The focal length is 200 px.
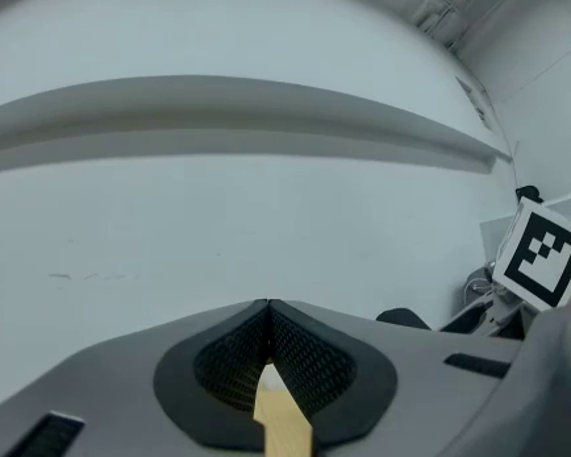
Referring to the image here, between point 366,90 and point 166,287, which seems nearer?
point 166,287

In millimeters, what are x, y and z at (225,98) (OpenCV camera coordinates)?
(-181, -399, 511)

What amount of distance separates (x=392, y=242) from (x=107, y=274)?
36.01 inches

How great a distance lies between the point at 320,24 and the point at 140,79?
0.76 meters

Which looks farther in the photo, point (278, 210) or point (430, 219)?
point (430, 219)

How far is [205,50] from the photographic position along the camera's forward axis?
396 mm

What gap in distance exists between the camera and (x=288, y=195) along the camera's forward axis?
1.944ft

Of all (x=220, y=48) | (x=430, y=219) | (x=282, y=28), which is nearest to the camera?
(x=220, y=48)

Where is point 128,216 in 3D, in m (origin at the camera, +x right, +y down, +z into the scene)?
(-0.418, -0.020, 0.439)

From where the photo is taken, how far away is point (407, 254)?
73.2cm

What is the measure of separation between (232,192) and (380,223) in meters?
0.53

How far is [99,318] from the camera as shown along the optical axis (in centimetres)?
38.0

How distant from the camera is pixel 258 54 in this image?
0.45 metres

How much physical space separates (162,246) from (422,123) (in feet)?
3.75

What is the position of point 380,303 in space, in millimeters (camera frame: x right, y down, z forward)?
(334, 268, 661)

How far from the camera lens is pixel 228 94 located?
1.638ft

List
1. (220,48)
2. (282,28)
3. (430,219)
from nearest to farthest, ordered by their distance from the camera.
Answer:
(220,48), (282,28), (430,219)

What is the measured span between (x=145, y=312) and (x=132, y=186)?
341mm

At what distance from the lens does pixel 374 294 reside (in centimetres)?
65.5

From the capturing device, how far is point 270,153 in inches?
23.33

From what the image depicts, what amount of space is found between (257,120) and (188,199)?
0.34 metres

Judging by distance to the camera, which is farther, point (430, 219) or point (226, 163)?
point (430, 219)

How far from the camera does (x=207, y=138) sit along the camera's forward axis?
53.3 centimetres
